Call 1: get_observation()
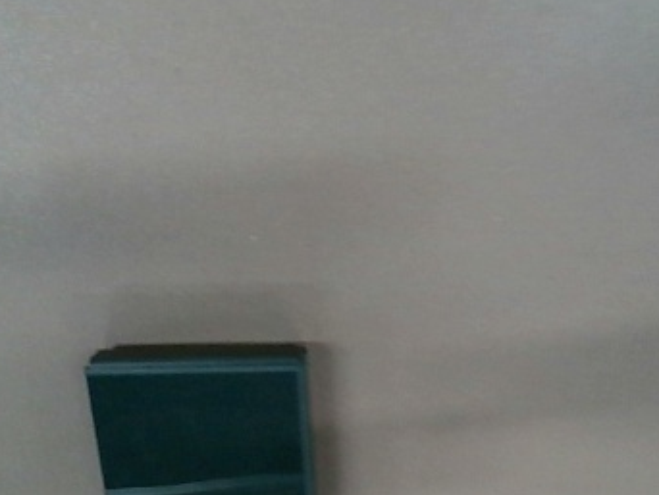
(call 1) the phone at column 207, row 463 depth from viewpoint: 24 cm
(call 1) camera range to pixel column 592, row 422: 24 cm
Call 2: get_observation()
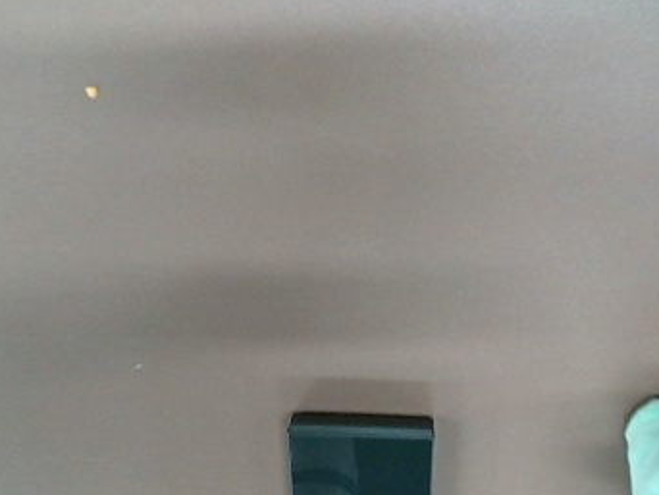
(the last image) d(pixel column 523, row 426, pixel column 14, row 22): 30 cm
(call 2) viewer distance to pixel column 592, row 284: 33 cm
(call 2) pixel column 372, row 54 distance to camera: 32 cm
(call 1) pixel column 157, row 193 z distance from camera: 24 cm
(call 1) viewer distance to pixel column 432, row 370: 24 cm
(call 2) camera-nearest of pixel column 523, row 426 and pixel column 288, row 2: Pixel column 288, row 2
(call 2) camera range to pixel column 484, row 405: 36 cm
